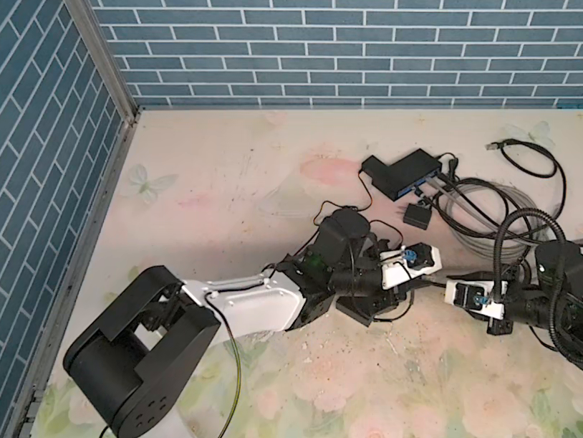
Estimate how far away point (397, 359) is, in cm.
87.4
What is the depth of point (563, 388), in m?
0.845
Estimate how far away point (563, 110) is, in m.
1.272
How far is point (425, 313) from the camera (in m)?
0.923
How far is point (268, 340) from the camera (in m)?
0.890
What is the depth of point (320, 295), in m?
0.685
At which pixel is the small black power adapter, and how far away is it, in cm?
(417, 215), 103.7 cm
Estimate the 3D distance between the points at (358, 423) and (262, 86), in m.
0.749
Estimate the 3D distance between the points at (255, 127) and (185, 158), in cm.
16.9
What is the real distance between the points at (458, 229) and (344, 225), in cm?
38.1
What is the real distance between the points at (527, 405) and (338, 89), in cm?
75.9
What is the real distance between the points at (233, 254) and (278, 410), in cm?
31.2
